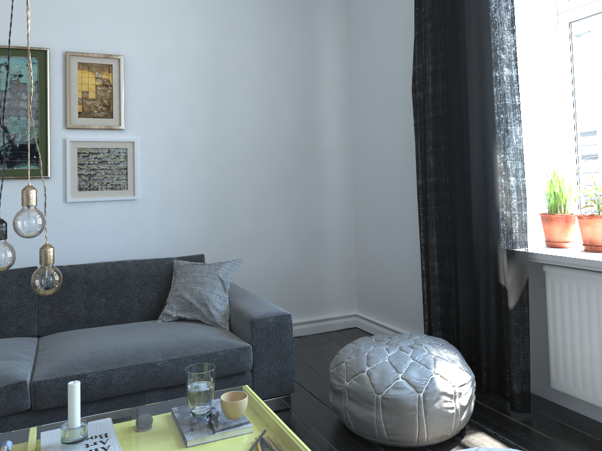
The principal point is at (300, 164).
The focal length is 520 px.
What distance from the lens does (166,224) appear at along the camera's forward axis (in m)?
3.53

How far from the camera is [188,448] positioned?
10.2 meters

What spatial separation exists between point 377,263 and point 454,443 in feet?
5.55

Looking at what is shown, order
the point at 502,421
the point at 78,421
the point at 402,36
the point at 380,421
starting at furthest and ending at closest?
the point at 402,36 > the point at 502,421 > the point at 380,421 > the point at 78,421

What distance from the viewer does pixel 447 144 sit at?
9.61ft

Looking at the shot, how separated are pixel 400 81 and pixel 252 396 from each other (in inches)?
375

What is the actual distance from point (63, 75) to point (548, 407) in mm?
3341

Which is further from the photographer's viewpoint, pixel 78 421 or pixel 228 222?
pixel 228 222

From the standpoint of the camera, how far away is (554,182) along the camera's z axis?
2.68 meters

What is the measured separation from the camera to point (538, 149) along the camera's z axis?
9.48 ft

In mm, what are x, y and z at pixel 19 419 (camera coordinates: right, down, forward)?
(-1145, 1042, 2107)

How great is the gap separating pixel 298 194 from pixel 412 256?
0.99 meters

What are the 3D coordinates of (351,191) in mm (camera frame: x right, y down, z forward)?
(403, 219, 4151)

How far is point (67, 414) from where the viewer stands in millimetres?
2180

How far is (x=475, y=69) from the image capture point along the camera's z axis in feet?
8.93

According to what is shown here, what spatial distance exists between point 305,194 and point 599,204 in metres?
1.98

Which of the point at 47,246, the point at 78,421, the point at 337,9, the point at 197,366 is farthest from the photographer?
the point at 337,9

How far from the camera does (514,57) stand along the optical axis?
8.34ft

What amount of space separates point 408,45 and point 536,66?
2.82 ft

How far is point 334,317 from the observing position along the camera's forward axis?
400 cm

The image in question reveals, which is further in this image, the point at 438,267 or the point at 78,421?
the point at 438,267

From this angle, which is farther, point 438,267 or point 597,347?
point 438,267

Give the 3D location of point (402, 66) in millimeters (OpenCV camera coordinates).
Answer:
(698, -666, 3541)
